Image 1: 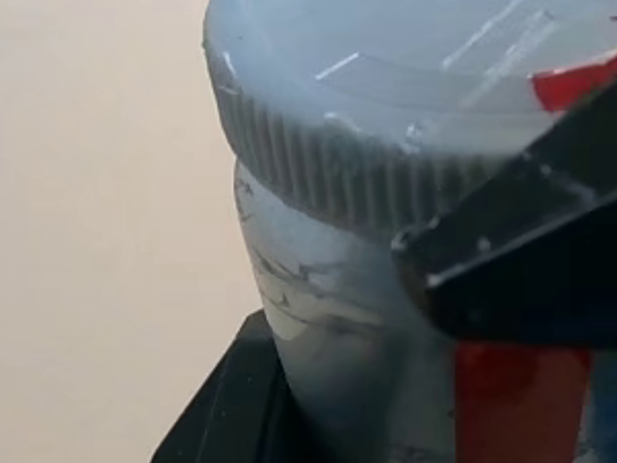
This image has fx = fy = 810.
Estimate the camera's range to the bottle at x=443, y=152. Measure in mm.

Approximately 61 millimeters

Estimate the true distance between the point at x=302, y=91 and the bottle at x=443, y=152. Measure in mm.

Approximately 13 millimeters

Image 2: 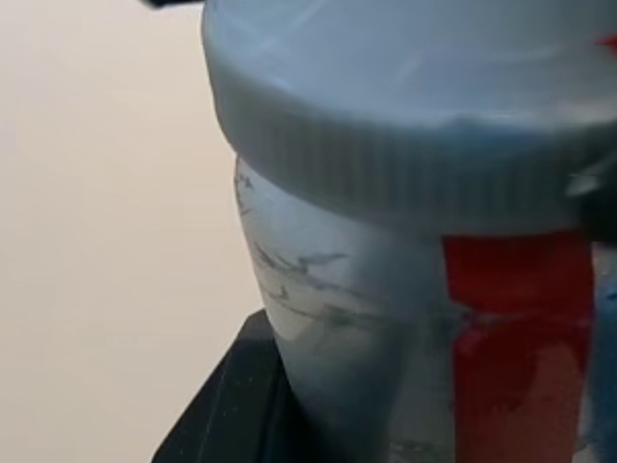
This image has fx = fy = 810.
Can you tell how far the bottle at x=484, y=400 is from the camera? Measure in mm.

Approximately 73 millimeters

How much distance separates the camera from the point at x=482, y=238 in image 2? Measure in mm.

Approximately 63 millimeters

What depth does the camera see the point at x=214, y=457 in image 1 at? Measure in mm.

Approximately 88 millimeters

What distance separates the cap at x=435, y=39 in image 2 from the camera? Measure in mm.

Approximately 65 millimeters

